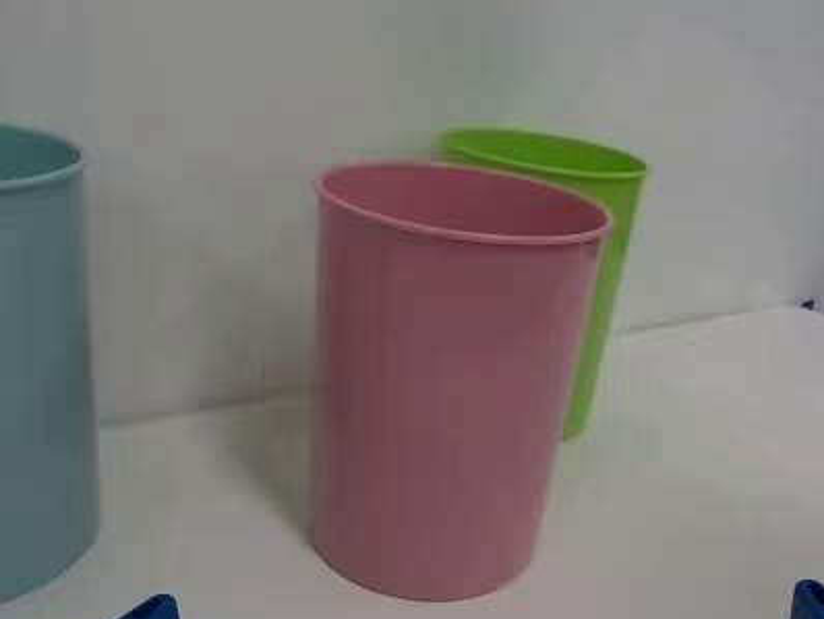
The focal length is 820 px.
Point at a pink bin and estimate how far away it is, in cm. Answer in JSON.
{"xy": [450, 340], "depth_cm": 39.5}
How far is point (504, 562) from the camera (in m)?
0.481
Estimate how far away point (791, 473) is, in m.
0.668
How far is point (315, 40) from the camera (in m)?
0.562
